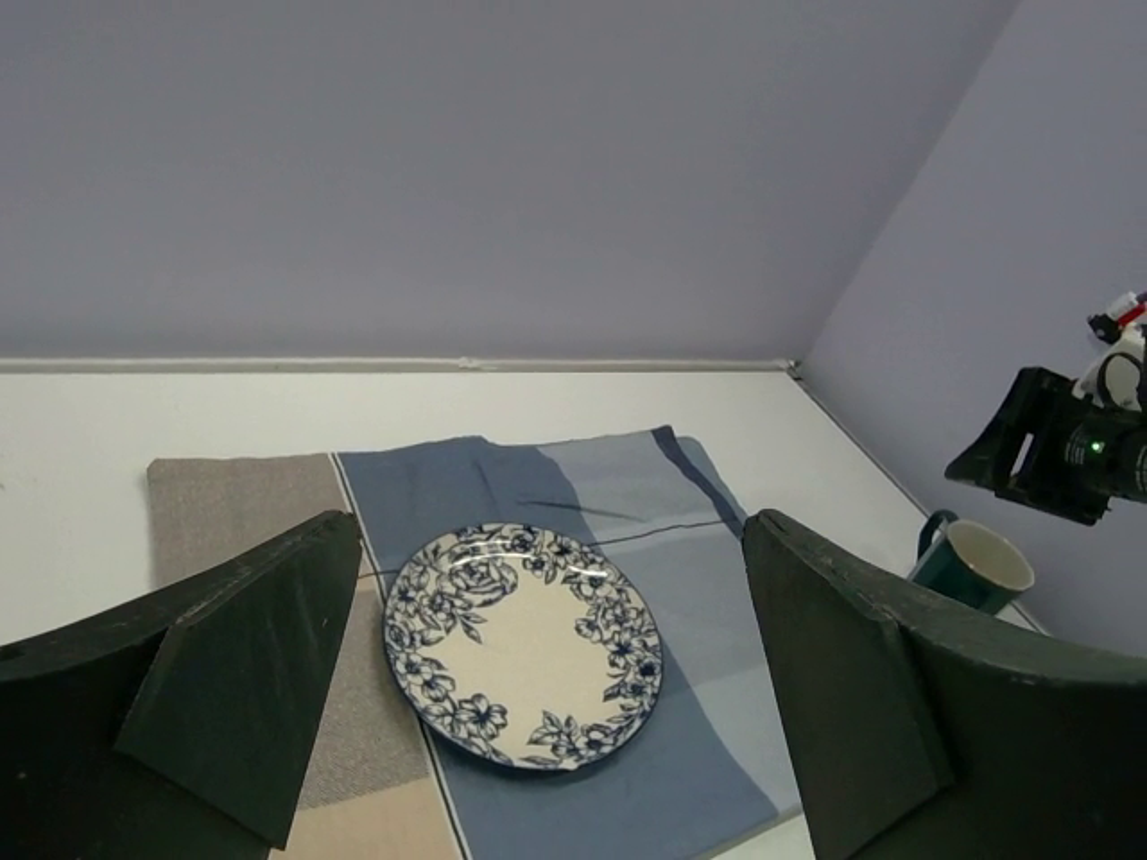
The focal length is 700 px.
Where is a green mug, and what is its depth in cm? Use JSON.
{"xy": [965, 563], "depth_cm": 61.4}
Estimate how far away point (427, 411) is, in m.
0.717
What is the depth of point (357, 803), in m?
0.414
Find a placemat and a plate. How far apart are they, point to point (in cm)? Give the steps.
Placemat: at (703, 778), depth ≈ 49.5 cm
Plate: at (524, 644), depth ≈ 53.3 cm
Gap across the image ≈ 15.6 cm
Depth gap = 53.3 - 49.5 = 3.8 cm
Distance = √(gap across the image² + depth gap²) = √(15.6² + 3.8²) = 16.1 cm
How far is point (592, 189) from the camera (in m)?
0.736
